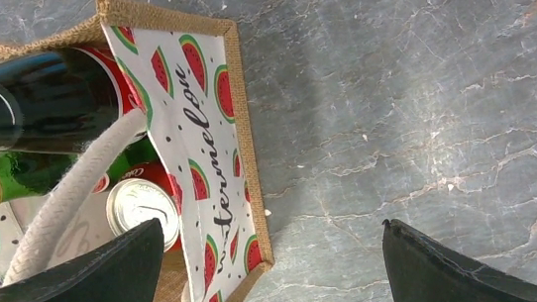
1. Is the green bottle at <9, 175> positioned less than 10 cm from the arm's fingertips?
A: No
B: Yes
A
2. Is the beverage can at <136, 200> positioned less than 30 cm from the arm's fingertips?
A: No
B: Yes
B
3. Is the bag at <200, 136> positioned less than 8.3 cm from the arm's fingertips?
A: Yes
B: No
B
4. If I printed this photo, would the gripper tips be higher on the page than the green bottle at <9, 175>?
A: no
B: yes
A
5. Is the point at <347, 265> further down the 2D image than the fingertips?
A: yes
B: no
A
